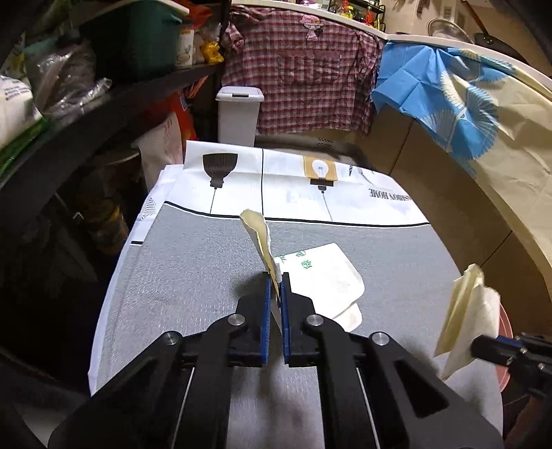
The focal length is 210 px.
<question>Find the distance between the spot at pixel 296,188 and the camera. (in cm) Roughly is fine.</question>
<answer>Around 32 centimeters</answer>
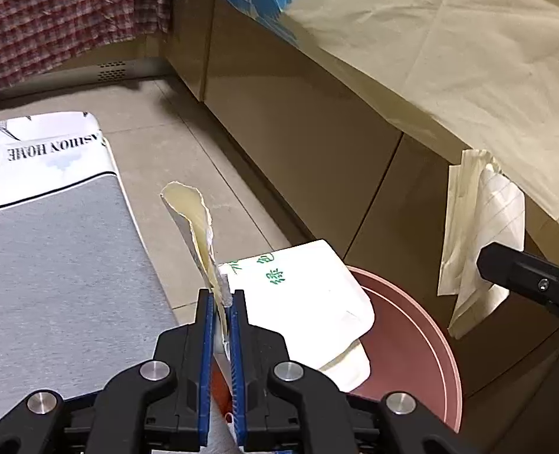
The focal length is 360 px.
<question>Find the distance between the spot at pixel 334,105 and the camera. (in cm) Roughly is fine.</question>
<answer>Around 52 centimeters</answer>
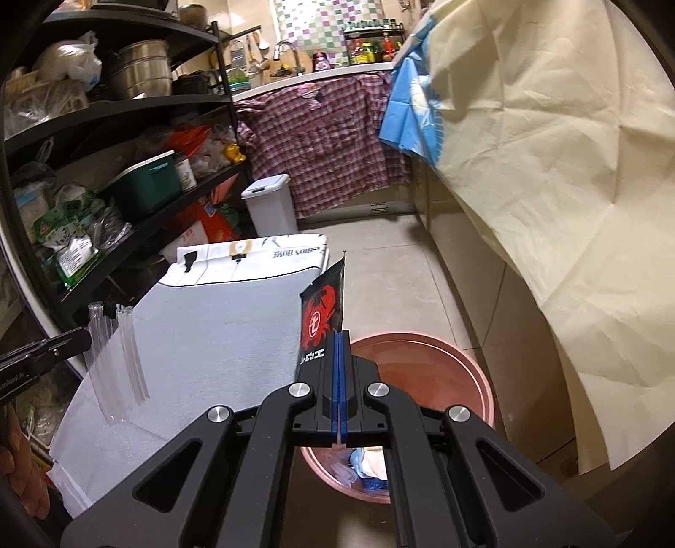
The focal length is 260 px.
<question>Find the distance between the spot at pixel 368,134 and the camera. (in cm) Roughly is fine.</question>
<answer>Around 108 centimeters</answer>
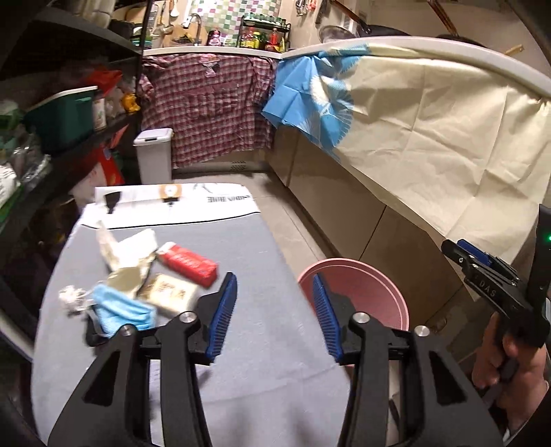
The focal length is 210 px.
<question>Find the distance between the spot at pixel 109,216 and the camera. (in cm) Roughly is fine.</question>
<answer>Around 39 centimeters</answer>
